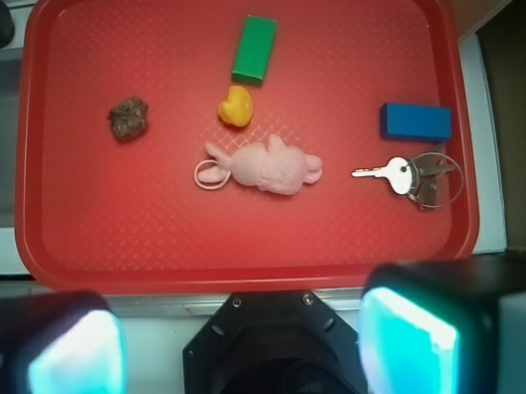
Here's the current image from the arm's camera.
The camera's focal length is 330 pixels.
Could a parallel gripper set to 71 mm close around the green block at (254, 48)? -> yep
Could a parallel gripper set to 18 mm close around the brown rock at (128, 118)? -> nope
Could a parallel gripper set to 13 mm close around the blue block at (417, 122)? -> nope
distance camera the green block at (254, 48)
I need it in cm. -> Approximately 30.5 cm.
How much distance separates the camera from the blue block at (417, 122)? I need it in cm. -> The depth is 29.3 cm.
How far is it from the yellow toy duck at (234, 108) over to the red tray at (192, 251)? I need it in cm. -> Estimated: 13.2 cm.
